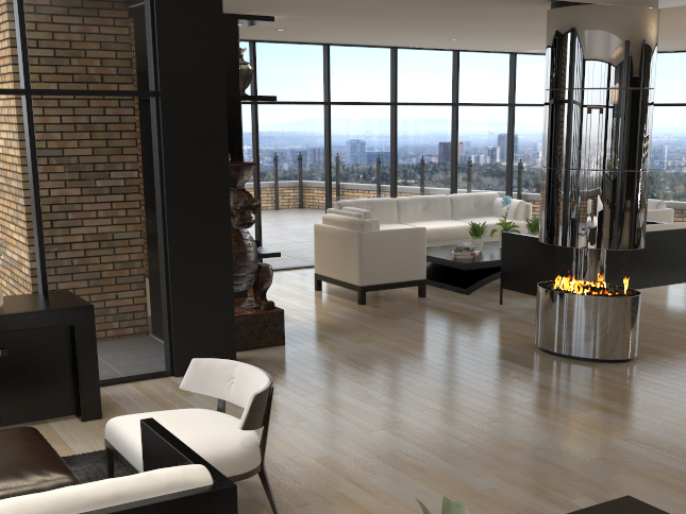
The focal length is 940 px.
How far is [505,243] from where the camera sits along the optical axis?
30.8 feet

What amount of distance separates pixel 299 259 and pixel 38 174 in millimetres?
5774

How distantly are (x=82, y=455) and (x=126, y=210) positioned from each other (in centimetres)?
202

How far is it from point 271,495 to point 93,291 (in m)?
2.81

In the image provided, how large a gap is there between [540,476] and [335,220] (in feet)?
17.8

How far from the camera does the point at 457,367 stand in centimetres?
711

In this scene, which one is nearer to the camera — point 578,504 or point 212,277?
point 578,504

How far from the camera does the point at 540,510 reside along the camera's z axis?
4466 millimetres

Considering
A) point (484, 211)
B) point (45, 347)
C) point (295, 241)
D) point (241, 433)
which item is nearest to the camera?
point (241, 433)

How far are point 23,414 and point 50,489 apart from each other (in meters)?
2.19

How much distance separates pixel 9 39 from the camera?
20.4 feet

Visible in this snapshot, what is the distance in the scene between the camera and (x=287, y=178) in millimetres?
11747

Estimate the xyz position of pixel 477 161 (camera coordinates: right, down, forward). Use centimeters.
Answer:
(187, -132, 1317)

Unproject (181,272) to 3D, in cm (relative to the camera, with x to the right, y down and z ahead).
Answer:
(-117, 12, 687)

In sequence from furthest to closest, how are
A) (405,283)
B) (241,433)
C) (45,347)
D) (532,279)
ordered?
(405,283) → (532,279) → (45,347) → (241,433)

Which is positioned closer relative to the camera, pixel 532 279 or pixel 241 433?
pixel 241 433

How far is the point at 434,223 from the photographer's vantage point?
475 inches

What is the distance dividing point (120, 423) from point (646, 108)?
177 inches

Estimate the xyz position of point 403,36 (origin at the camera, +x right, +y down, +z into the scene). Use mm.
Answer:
(682, -2439, 10673)

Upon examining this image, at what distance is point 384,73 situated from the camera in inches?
482

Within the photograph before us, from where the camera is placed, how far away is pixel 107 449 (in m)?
4.66

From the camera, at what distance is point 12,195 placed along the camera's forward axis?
6340 millimetres

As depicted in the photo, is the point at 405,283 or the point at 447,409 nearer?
the point at 447,409
